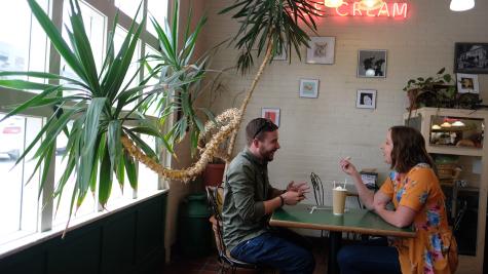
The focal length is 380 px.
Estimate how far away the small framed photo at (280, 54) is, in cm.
493.4
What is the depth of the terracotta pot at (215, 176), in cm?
459.0
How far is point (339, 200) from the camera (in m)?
2.350
